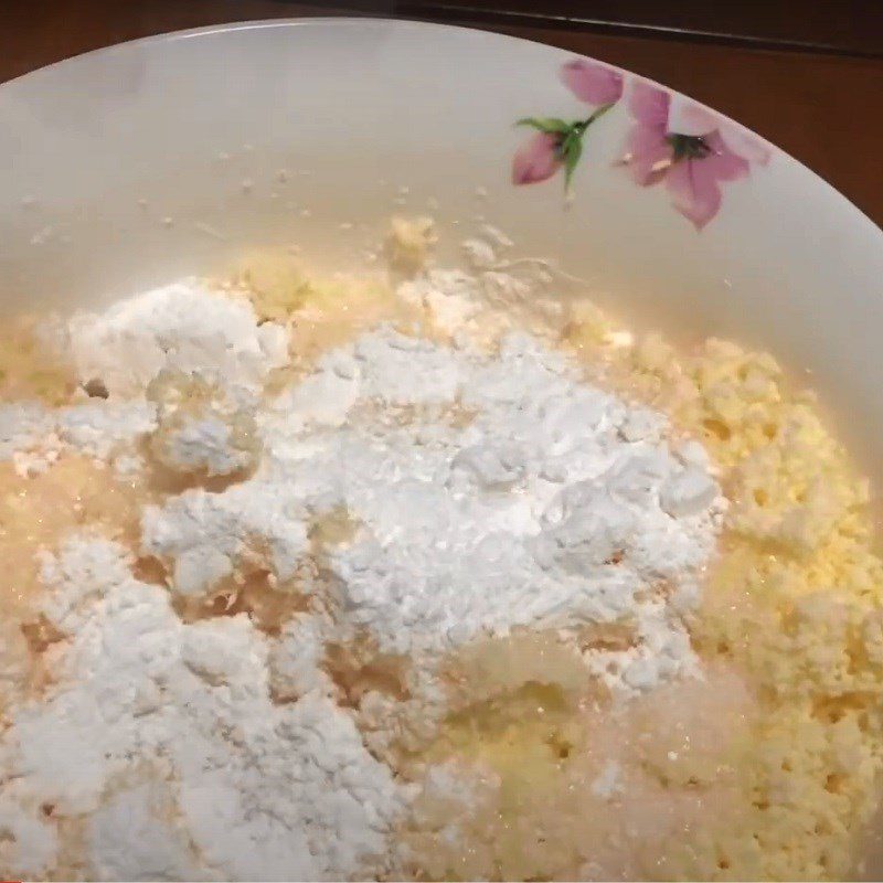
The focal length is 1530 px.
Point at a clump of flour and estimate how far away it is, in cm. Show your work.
Position in the image: (466, 500)
Edges: (148, 509), (713, 535)
Span in the image = sqrt((713 - 148)**2 + (535 - 509)**2) = 566 px
True span ~ 11.0 cm
Distance = focal length * true span / span in the image = 1530 * 11.0 / 566 = 29.7 cm
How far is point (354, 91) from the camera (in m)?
0.324
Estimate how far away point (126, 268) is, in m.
0.331
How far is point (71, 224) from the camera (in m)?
0.321
